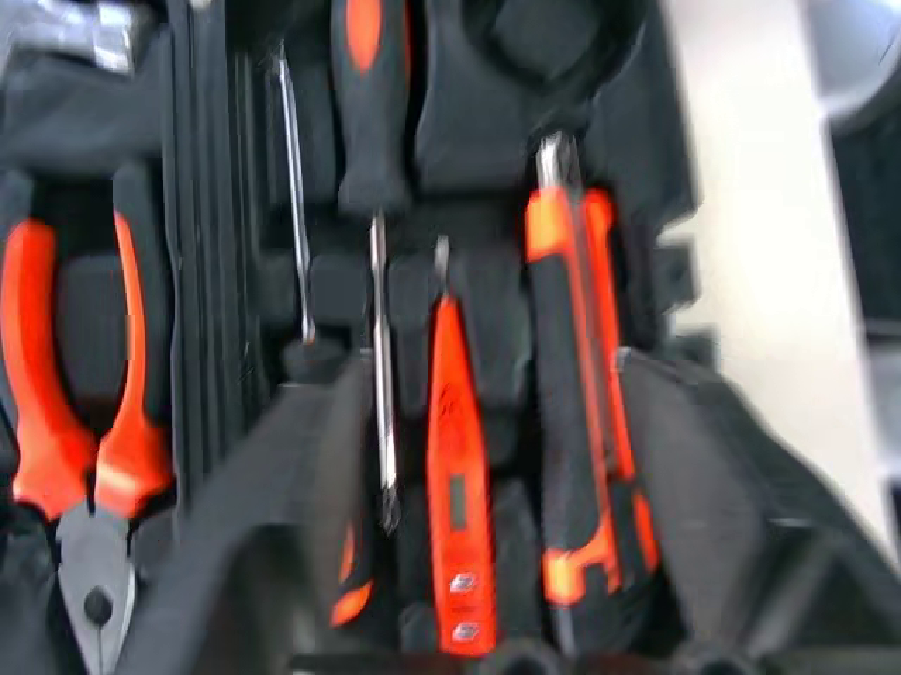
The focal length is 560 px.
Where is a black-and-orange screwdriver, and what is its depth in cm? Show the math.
Pixel: (455, 456)
Edges: (429, 449), (485, 445)
Size in pixels = sqrt((485 - 429)^2 + (449 - 445)^2) = 56 px
Real size: about 1.7 cm
Depth = focal length * real size / size in pixels = 560 * 1.7 / 56 = 17.0 cm
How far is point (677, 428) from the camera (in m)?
0.080
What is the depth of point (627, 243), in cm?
17.3
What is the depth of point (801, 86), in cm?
19.1
